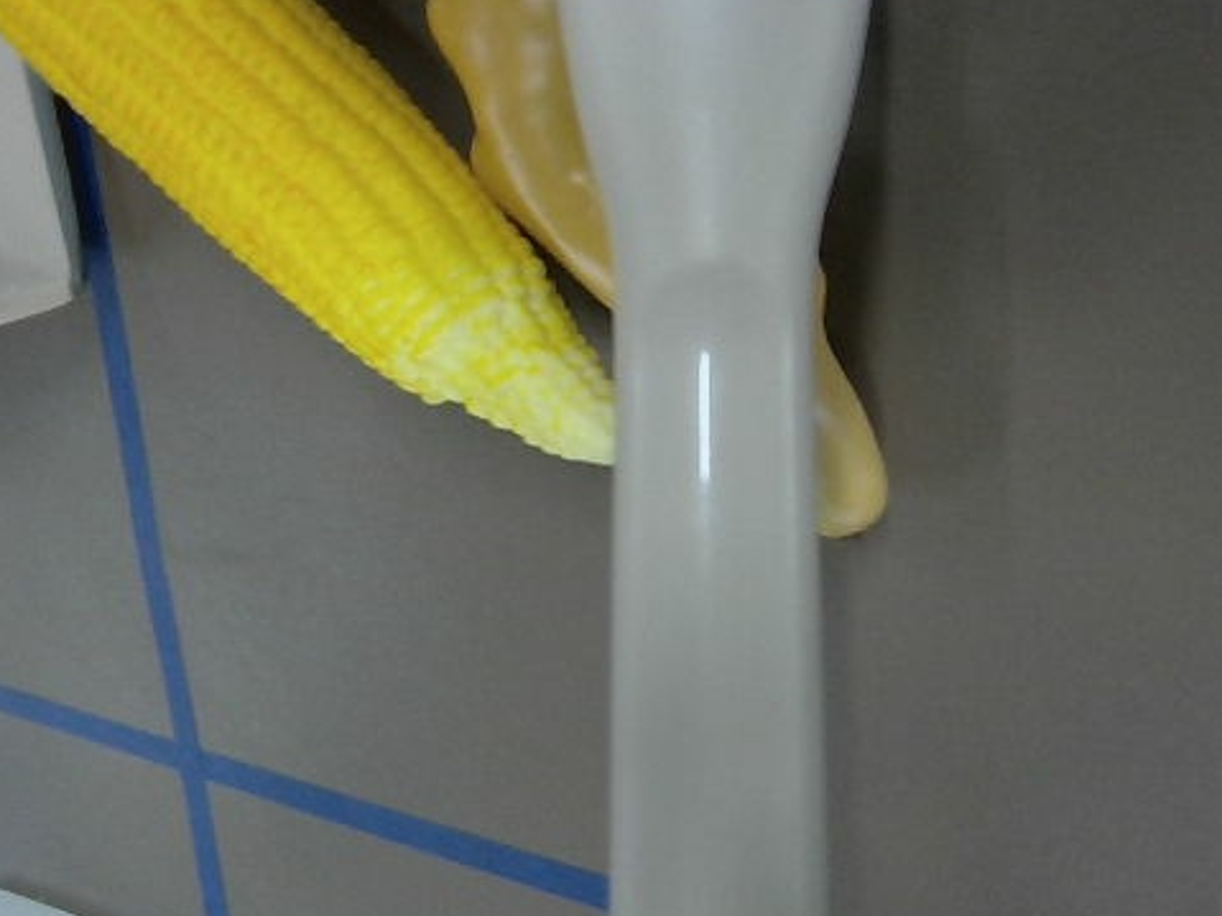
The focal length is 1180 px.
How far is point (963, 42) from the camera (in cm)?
19.1
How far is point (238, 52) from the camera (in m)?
0.215
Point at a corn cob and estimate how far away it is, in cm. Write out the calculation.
Pixel: (156, 19)
Edge pixels: (166, 193), (330, 19)
Size in the image = sqrt((330 - 166)^2 + (193 - 19)^2) = 239 px
Physical size ≈ 4.6 cm
Distance from the camera = focal length * physical size / size in the image = 1180 * 4.6 / 239 = 22.7 cm
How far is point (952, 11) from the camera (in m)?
0.191
